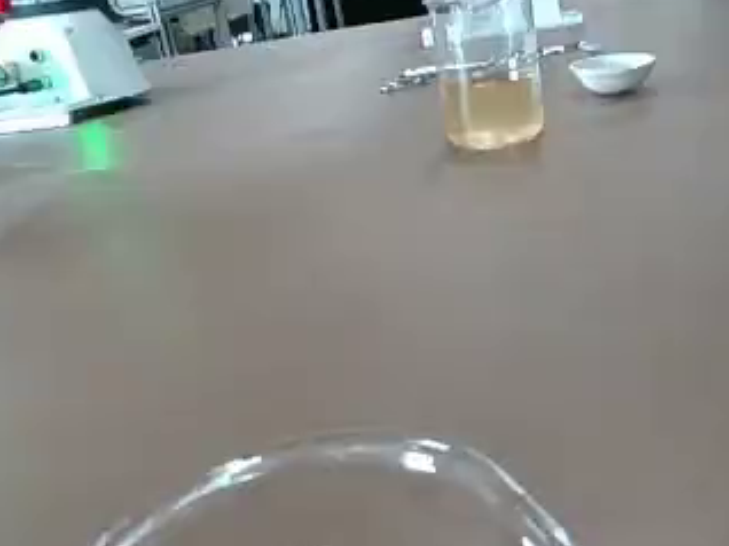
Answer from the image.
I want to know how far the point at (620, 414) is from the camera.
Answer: 26.2 cm
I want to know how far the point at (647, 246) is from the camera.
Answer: 39.0 cm
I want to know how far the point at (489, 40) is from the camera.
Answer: 59.6 cm
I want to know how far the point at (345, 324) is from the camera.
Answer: 36.6 cm
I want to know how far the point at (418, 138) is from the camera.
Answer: 69.1 cm
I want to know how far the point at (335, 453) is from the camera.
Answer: 13.5 cm
